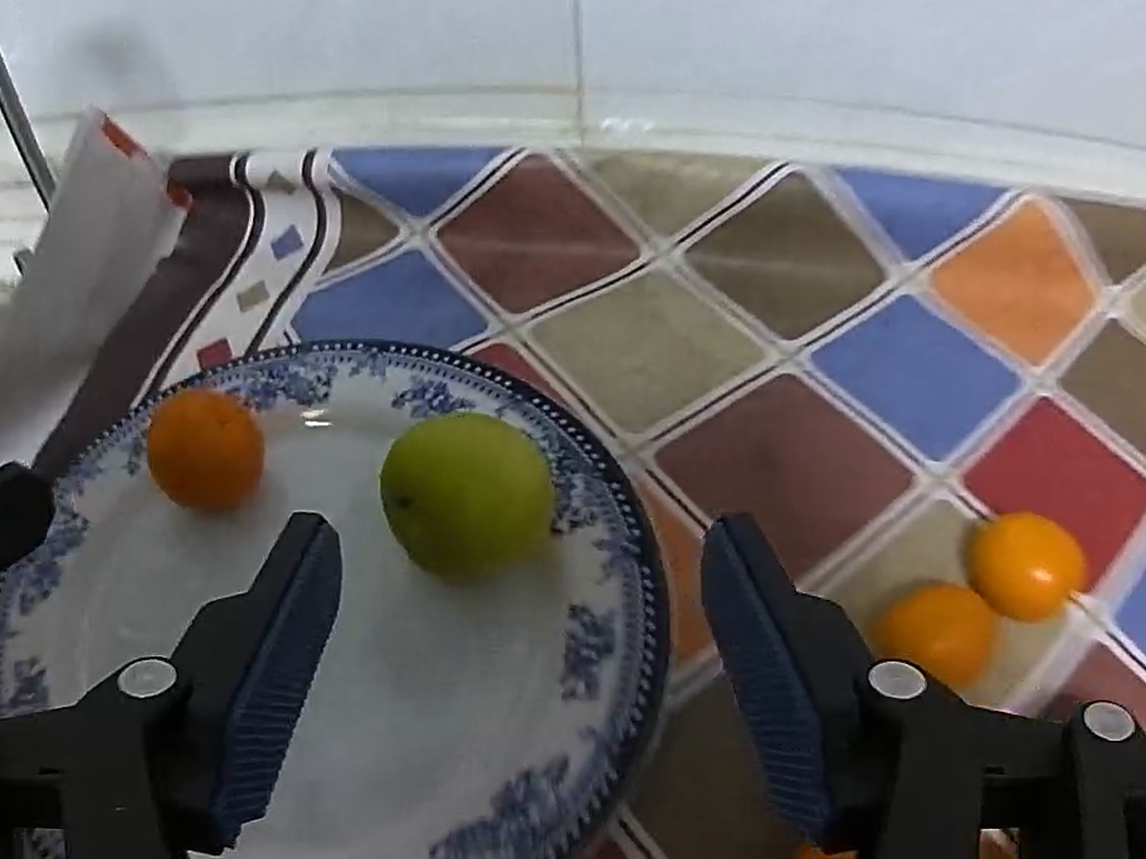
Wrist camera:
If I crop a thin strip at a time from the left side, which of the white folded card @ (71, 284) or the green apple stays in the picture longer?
the green apple
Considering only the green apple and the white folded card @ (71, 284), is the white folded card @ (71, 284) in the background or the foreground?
the background
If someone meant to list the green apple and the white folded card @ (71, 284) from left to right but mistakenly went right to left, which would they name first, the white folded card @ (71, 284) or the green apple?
the green apple
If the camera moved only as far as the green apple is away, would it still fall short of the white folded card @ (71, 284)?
yes
